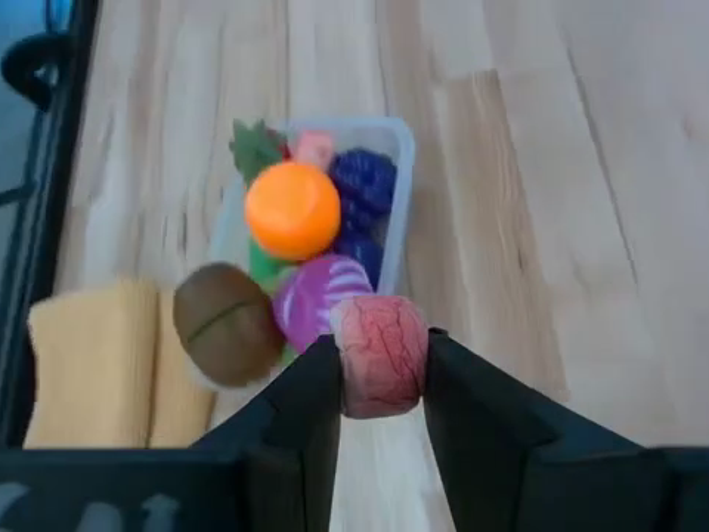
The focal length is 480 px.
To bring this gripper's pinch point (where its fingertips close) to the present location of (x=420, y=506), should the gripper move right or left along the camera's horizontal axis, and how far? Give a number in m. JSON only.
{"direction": "right", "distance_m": 0.030}

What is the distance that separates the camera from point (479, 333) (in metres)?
0.277

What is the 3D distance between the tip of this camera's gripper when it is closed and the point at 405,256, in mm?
202

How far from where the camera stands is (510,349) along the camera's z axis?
268 millimetres

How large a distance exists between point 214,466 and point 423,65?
0.360m

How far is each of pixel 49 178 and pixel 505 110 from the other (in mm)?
416

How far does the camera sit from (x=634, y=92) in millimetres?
289

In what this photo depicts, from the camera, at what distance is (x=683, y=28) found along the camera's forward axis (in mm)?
291

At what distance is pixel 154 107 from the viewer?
448mm

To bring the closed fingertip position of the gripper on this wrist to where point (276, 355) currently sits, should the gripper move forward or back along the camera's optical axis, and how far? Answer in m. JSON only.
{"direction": "forward", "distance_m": 0.125}

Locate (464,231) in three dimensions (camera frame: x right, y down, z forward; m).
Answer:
(0.067, -0.021, 0.300)

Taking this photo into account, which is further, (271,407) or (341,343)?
(341,343)

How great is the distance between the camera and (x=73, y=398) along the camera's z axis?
329mm

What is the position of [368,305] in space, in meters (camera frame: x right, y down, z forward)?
(0.003, 0.009, 0.107)

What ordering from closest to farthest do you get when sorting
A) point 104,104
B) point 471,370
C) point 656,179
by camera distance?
point 471,370
point 656,179
point 104,104

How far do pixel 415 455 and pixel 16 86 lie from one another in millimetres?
571

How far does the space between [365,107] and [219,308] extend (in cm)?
20.3

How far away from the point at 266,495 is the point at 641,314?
0.858 feet

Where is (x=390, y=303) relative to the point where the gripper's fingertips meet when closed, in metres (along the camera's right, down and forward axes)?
(0.003, -0.012, -0.002)

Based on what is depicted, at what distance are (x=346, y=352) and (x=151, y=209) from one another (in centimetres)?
35.7

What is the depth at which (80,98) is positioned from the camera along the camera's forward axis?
0.493 metres

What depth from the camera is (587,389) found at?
24.9 cm

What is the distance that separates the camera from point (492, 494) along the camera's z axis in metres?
0.069

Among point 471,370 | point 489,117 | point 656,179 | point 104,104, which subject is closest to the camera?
point 471,370

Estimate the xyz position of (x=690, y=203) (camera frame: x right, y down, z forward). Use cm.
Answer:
(17.8, -3.3, 26.0)

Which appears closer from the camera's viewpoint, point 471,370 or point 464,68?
point 471,370

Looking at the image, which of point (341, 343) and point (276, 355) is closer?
point (341, 343)
